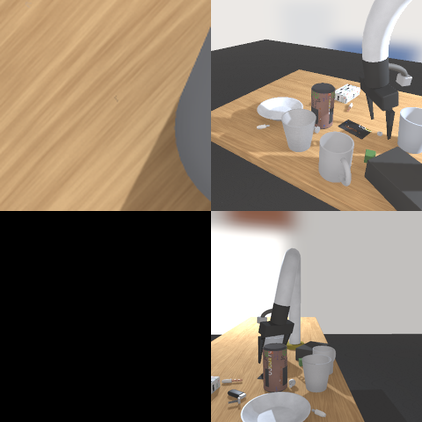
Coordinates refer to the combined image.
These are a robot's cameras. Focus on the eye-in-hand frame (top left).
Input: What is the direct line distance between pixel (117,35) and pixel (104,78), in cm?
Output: 1.6 centimeters
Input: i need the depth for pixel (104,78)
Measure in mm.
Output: 152 millimeters
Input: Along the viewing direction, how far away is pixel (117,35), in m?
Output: 0.155 meters
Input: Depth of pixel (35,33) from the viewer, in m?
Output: 0.153 meters
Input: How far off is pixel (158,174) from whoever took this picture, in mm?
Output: 148 millimeters
